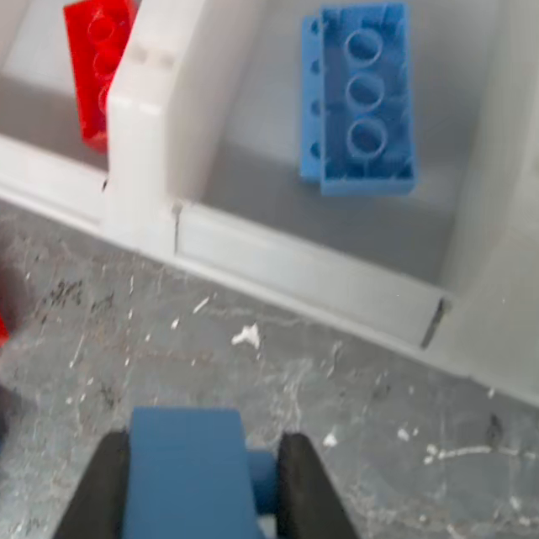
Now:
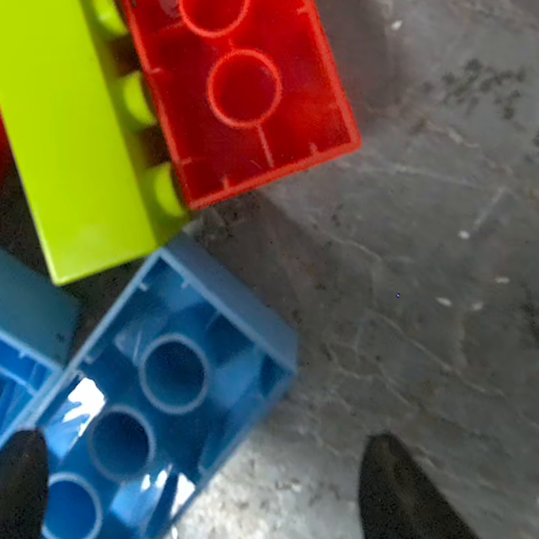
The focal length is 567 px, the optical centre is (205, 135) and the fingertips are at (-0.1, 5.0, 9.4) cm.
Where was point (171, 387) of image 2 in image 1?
out of view
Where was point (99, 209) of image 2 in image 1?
out of view
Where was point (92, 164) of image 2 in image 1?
out of view
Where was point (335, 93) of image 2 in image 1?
out of view
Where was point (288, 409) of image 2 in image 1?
[9, 484]
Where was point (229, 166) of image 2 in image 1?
out of view
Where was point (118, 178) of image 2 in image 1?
out of view
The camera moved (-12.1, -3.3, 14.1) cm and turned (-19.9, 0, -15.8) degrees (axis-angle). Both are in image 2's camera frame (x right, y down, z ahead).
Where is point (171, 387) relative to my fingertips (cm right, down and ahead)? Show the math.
In image 1: out of view, so can't triangulate
Depth by eye ≈ 10.4 cm
Right of the camera ≈ -0.6 cm
Down from the camera ≈ 4.3 cm
Offset = (right, down, depth) - fingertips = (-0.6, 4.3, 10.4) - (-0.1, 5.0, 9.4) = (-0.5, -0.7, 1.0) cm
Between the fingers? maybe
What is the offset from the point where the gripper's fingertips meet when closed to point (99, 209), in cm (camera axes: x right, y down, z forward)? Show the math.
In image 1: out of view, so can't triangulate
Depth by eye ≈ 9.4 cm
Right of the camera = (x - centre x) × depth / focal length = (99 - 205) × 9.4 / 567 = -1.8 cm
Down from the camera = (y - centre y) × depth / focal length = (209 - 135) × 9.4 / 567 = 1.2 cm
Offset = (right, down, depth) - fingertips = (-1.8, 1.2, 9.4) - (-0.1, 5.0, 9.4) = (-1.7, -3.8, 0.0) cm
Between the fingers? no
